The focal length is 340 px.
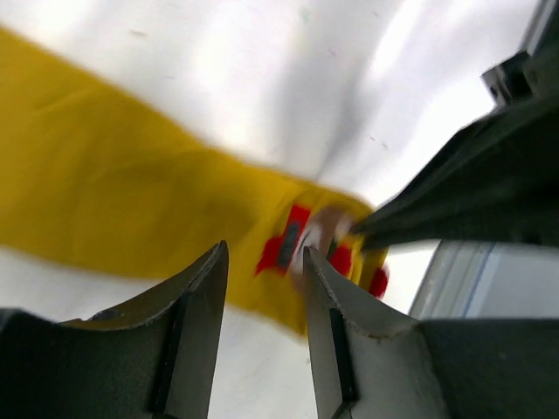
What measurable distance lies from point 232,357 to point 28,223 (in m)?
0.132

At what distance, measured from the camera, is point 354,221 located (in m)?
0.180

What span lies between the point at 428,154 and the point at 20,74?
0.909 ft

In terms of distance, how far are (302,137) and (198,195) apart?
0.266 feet

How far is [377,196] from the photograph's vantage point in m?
0.261

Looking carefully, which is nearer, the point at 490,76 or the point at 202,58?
the point at 490,76

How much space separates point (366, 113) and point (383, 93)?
0.024 metres

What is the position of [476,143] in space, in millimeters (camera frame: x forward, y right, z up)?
(115, 67, 23)

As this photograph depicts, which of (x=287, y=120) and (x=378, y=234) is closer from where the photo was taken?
(x=378, y=234)

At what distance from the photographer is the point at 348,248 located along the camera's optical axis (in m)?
0.171

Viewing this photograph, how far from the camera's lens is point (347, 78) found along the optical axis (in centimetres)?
23.3

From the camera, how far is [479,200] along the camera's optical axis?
0.120m

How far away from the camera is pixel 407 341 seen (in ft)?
0.126

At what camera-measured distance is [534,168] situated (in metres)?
0.099

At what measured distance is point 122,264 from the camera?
16.2 centimetres

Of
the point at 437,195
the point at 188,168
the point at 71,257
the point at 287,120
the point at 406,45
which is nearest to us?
the point at 437,195

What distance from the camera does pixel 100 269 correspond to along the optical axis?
0.520 feet

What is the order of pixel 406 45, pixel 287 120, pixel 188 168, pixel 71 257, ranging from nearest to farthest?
pixel 71 257
pixel 188 168
pixel 287 120
pixel 406 45

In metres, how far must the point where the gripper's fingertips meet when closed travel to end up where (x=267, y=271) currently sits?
0.054

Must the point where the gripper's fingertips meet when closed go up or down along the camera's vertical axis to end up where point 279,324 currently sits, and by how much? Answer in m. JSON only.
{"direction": "down", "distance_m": 0.054}

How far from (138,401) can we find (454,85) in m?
0.332

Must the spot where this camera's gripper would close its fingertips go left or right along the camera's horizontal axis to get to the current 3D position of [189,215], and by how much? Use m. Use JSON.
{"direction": "left", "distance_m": 0.040}

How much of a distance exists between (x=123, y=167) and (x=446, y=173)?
13.7 centimetres

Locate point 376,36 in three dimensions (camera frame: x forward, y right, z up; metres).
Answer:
(0.244, 0.070, 0.126)

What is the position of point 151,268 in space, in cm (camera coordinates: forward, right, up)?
(16.9, -6.3, -2.8)

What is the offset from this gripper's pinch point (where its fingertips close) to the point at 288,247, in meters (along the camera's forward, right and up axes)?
(0.049, 0.012, -0.003)
